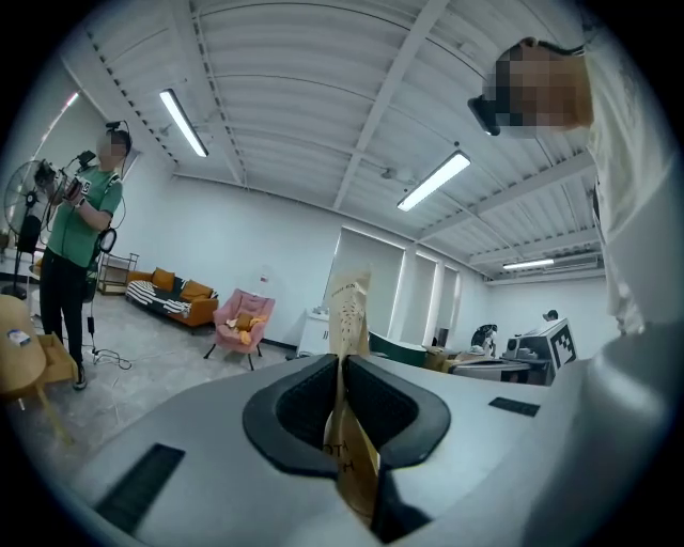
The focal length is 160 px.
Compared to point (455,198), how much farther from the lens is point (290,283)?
roughly 0.80 metres

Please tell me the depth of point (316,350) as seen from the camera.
roughly 2.30 metres

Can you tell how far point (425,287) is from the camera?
roughly 3.60 metres

